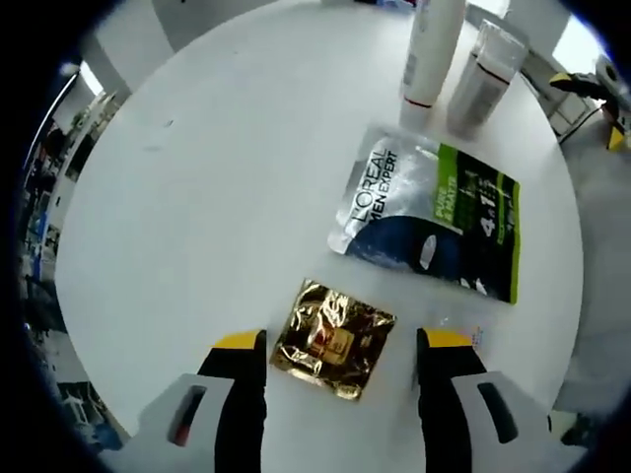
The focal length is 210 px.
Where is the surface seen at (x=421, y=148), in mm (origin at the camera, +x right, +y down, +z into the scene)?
(72, -79, 151)

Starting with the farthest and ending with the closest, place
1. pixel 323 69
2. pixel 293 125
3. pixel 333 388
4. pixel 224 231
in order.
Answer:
pixel 323 69 → pixel 293 125 → pixel 224 231 → pixel 333 388

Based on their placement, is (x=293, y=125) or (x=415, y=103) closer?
(x=415, y=103)

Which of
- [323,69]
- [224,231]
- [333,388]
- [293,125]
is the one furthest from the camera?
[323,69]

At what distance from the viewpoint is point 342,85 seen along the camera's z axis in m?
0.181

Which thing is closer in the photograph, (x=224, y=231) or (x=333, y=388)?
(x=333, y=388)

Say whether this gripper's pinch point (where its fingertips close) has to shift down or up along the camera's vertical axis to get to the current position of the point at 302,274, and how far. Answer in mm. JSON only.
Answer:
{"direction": "up", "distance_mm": 30}

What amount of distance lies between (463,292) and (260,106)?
25.0 centimetres

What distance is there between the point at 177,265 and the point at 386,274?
16.2cm

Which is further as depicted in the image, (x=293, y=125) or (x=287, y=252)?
(x=293, y=125)

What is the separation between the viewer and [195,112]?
0.609 ft

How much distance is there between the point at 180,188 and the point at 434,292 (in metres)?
0.231

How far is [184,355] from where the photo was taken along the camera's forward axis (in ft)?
0.381

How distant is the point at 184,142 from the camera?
0.171 m

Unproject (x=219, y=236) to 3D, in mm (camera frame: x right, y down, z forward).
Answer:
(-87, -5, 140)

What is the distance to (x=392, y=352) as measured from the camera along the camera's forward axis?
0.117 meters

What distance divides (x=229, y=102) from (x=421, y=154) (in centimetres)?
22.1

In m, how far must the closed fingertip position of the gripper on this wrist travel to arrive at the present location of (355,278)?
0.032

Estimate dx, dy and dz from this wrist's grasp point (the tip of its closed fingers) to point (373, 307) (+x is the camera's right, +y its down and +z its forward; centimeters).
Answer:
(2.6, -1.0, 0.0)

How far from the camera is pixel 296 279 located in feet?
0.428

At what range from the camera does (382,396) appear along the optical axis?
4.28 inches

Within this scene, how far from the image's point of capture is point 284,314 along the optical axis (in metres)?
0.125

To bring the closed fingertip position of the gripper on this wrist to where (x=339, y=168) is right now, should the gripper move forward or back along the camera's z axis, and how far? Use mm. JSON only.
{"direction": "forward", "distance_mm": 26}

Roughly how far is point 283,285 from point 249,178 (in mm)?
88

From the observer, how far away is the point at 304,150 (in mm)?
156

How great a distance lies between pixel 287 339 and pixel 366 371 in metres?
0.055

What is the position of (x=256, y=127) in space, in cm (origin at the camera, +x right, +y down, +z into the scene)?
(-7.5, -10.9, 16.7)
